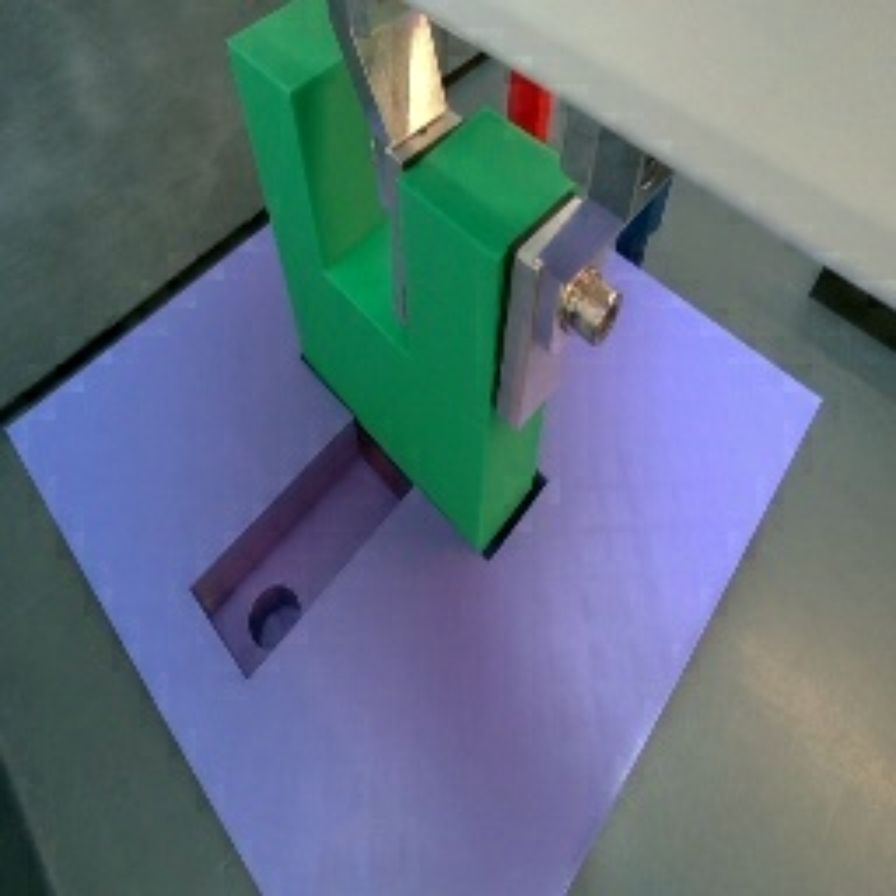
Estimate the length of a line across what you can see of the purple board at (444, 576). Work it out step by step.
Actual size ≈ 24.2 cm
Opposite edges: (72, 382), (670, 695)
Size in pixels = √((670 − 72)² + (695 − 382)²) = 675 px
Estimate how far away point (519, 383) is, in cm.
13.0
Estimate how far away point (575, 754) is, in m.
0.160
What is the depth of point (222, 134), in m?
0.331
